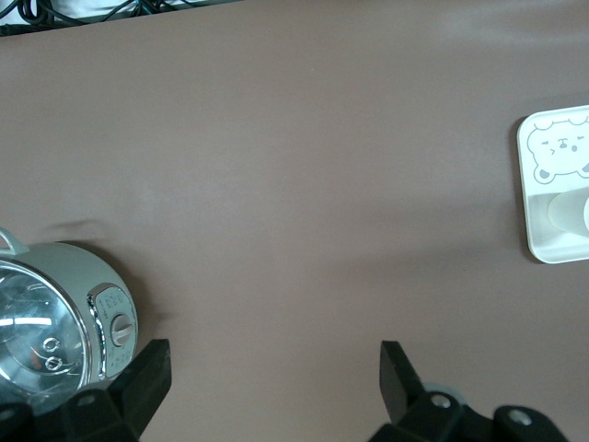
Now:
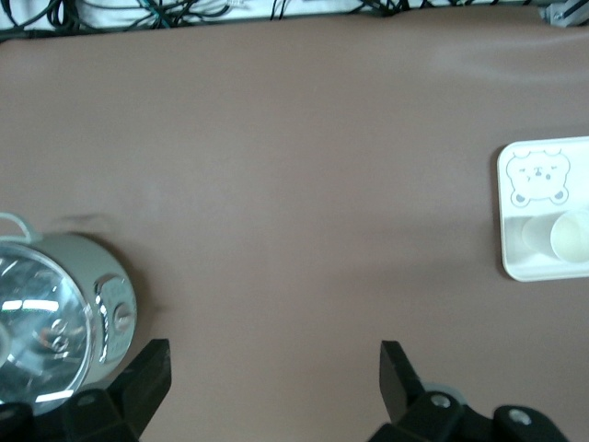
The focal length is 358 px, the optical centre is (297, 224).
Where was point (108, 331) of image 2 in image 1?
[105, 346]
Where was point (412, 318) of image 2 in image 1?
[433, 310]
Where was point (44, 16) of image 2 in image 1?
[14, 9]
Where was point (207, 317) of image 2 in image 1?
[213, 322]
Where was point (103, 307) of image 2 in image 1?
[98, 320]
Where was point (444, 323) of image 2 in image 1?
[467, 314]
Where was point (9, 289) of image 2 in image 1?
[1, 305]
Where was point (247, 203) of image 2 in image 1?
[247, 198]
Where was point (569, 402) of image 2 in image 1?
out of view
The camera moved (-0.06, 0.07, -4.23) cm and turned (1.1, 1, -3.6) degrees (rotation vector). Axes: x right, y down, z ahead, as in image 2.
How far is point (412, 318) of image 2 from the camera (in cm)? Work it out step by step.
Match in image 1: (433, 310)
Lens distortion: small
Without the rotation = (433, 310) rotated by (-1.1, -1, 3.6) degrees = (421, 325)
Parallax in x = 421 - 412 = 9 px, too small to triangulate
Depth ≈ 58.0 cm
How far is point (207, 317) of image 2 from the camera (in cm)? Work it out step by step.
Match in image 1: (213, 322)
Lens distortion: small
Without the rotation = (213, 322) rotated by (-1.1, -1, 3.6) degrees = (200, 324)
Parallax in x = 200 - 207 = -7 px, too small to triangulate
Depth ≈ 58.5 cm
